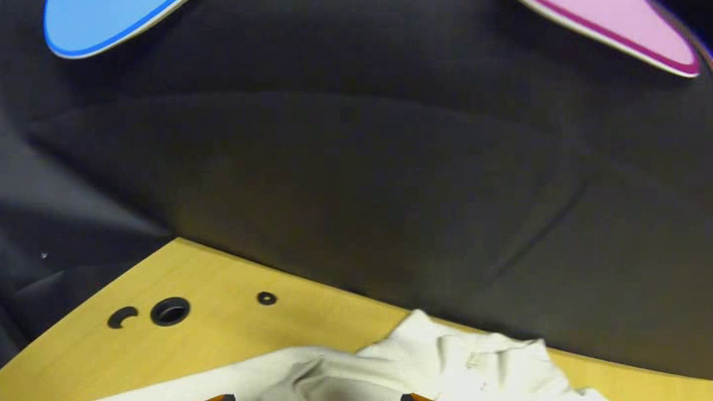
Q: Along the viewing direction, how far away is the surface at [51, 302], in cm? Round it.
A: Depth: 30 centimetres.
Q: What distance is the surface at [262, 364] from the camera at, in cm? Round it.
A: That's 22 centimetres.
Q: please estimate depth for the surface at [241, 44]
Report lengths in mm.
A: That's 172 millimetres.
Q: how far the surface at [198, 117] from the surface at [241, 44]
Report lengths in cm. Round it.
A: Approximately 9 centimetres.
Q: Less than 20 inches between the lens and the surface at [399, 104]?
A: Yes
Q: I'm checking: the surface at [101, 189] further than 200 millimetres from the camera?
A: Yes
